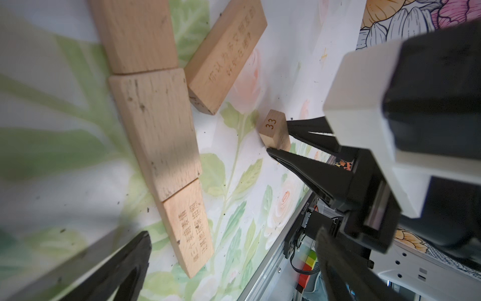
<question>sideways move needed to align with the slanted bar at (226, 52)? Tell me briefly.</question>
<answer>0.5 centimeters left.</answer>
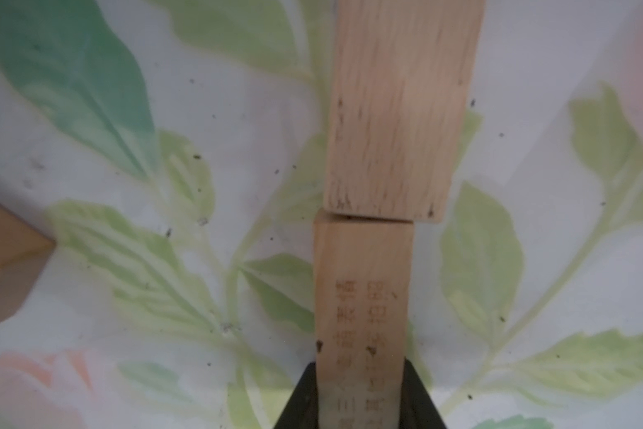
<question>sideways move needed to align with the neighbour at (398, 101)? Tell me briefly.</question>
<answer>0.8 centimeters right.</answer>
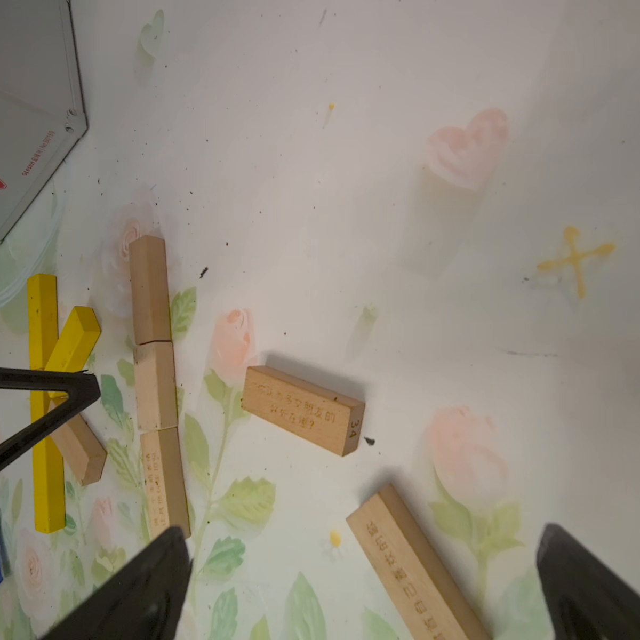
<question>sideways move needed to align with the short yellow bar at (78, 335)? Tell me briefly.</question>
<answer>25.7 centimeters left.</answer>
